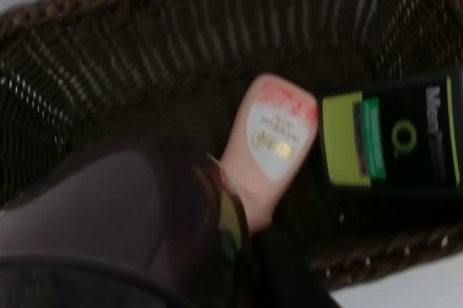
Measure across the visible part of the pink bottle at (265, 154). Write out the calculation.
True span ≈ 4.7 cm
Endpoints: (230, 137), (297, 170)
Span in the image = sqrt((297 - 230)^2 + (170 - 137)^2) = 75 px
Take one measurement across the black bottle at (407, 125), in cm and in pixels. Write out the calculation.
True span ≈ 6.0 cm
Endpoints: (407, 79), (407, 194)
Span in the image = 194 - 79 = 115 px
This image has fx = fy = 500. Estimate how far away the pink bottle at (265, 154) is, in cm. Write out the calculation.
Depth = focal length * true span / span in the image = 500 * 4.7 / 75 = 31.3 cm
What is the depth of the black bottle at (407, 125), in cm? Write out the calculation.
Depth = focal length * true span / span in the image = 500 * 6.0 / 115 = 26.1 cm
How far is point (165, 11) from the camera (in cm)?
33.9
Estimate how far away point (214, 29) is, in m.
0.367
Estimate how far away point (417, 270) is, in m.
0.342
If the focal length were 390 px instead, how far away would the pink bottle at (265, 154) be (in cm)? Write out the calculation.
Depth = focal length * true span / span in the image = 390 * 4.7 / 75 = 24.4 cm
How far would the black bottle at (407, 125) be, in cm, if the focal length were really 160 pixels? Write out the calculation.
Depth = focal length * true span / span in the image = 160 * 6.0 / 115 = 8.3 cm
